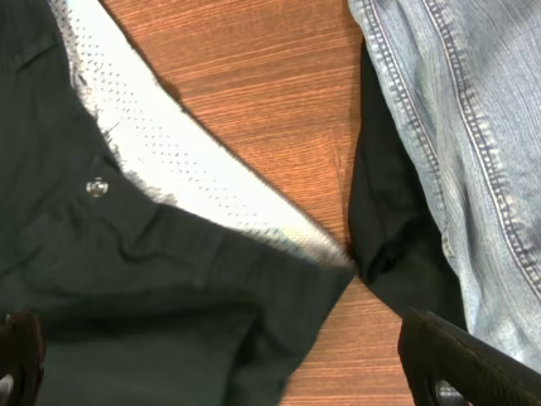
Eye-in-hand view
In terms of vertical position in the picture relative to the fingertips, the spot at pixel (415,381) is further down.
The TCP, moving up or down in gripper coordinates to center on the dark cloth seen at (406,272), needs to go 10.2 centimeters down.
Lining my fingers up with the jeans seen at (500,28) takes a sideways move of 16.0 centimeters right.
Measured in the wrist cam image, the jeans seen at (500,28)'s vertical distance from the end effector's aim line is 5.2 centimeters up.
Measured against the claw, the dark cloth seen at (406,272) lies right.
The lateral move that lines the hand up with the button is 10.8 centimeters left.
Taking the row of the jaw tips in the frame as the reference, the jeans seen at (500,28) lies above it.
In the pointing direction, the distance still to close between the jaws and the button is 22.0 centimeters.
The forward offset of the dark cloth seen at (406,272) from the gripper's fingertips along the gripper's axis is 15.3 centimeters.
